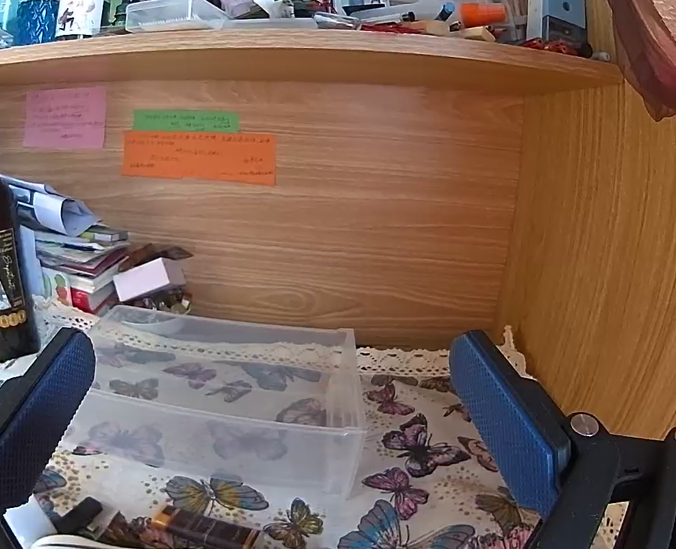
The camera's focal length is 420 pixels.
What's the depth to the spot at pixel (521, 177)? Write numbers in words.
Nineteen inches
What's the depth to the spot at pixel (29, 303)? Write numbers in words.
Sixteen inches
What's the depth to the spot at pixel (353, 363)? Write numbers in words.
Fourteen inches
What's the depth to the spot at pixel (448, 98)? Write numbers in words.
Nineteen inches
